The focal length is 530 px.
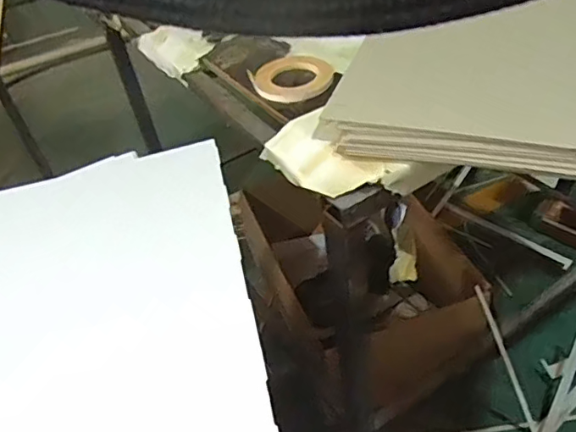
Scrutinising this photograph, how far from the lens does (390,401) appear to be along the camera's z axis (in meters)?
1.387

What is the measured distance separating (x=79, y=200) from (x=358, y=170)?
41.9 cm

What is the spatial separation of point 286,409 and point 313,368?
0.129 metres

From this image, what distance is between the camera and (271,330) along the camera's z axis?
1394 mm

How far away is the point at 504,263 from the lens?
5.588ft

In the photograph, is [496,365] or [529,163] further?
[496,365]

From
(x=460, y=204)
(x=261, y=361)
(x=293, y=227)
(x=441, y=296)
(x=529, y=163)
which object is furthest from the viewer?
(x=460, y=204)

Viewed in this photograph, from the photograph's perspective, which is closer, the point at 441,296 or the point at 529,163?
the point at 529,163

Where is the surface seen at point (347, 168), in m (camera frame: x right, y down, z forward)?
(0.076, -0.061, 0.680)

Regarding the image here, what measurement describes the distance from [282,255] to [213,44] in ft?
3.064

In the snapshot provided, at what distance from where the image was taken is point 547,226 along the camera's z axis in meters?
1.801

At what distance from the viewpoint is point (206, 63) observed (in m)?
0.944

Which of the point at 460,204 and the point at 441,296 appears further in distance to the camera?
the point at 460,204

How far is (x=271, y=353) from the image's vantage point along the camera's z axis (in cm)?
139.3

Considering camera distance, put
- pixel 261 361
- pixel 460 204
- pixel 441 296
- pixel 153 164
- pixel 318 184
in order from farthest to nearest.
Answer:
pixel 460 204 > pixel 441 296 > pixel 153 164 > pixel 318 184 > pixel 261 361

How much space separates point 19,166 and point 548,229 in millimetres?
1824

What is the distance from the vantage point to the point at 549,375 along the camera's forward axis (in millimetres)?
1404

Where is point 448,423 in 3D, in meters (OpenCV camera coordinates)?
(0.416, 0.538, 1.381)

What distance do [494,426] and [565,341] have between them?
1.031ft

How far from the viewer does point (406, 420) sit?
1393mm

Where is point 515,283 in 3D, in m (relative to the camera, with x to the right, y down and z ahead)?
(0.712, 0.211, 1.670)

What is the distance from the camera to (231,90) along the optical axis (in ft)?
2.864

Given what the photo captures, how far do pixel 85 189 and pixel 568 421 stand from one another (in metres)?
1.268
